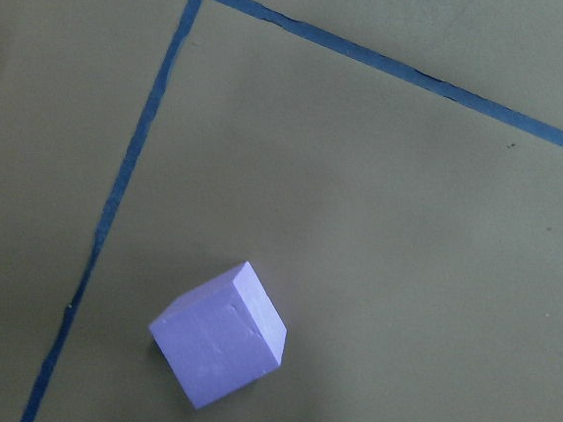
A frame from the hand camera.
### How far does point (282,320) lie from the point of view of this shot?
approximately 13.1 in

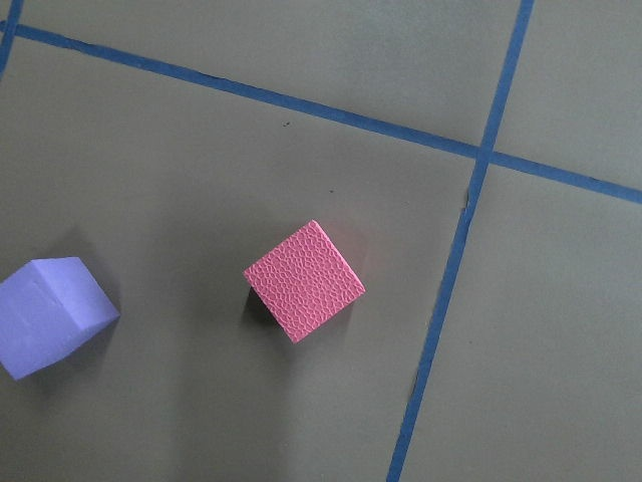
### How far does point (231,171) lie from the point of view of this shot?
approximately 14.7 in

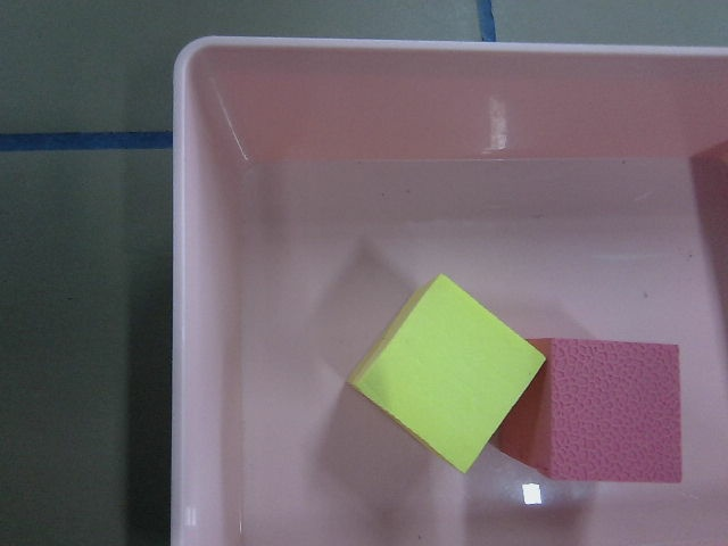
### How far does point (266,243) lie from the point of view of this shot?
approximately 11.6 in

